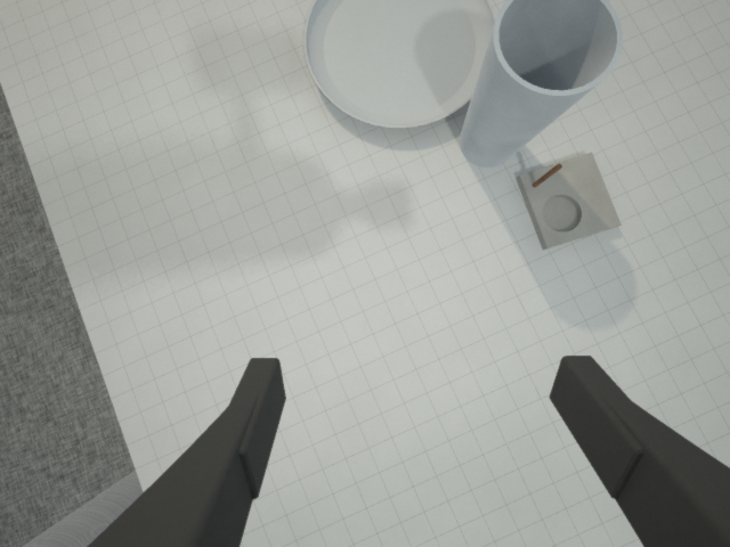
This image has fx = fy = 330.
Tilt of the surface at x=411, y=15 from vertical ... 90 deg
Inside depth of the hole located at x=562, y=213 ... 6 millimeters
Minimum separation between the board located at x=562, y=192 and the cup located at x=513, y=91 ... 17 millimeters
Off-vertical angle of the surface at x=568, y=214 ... 90 deg
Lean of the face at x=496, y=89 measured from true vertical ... 5 deg
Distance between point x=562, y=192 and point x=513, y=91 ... 128 millimeters
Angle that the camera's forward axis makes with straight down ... 6 deg
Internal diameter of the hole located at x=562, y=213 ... 32 millimeters
